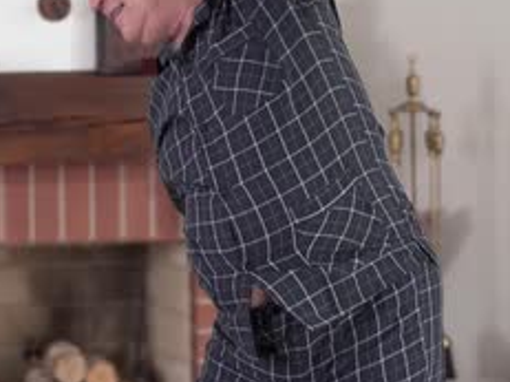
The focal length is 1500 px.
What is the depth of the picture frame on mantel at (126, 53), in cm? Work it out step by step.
Endpoints: (95, 57), (155, 57)
Real size ~ 14.2 cm
Size in pixels = 155 - 95 = 60 px
Depth = focal length * real size / size in pixels = 1500 * 14.2 / 60 = 355.0 cm
